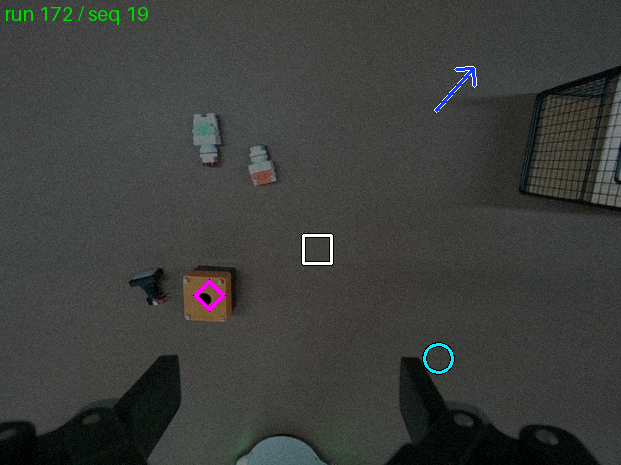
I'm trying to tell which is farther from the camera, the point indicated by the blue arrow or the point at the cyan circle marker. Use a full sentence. Of the point indicated by the blue arrow and the point at the cyan circle marker, the one farther from the camera is the point at the cyan circle marker.
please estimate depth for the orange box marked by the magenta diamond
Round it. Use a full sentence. By my estimate, the orange box marked by the magenta diamond is 62 cm from the camera.
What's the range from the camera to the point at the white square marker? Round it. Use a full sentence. The camera sees the point at the white square marker at a depth of 65 cm.
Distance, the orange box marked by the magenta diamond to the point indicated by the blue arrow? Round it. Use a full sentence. The orange box marked by the magenta diamond and the point indicated by the blue arrow are 56 cm apart.
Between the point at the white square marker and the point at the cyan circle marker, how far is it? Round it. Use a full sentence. Between the point at the cyan circle marker and the point at the white square marker, the distance is 30 cm.
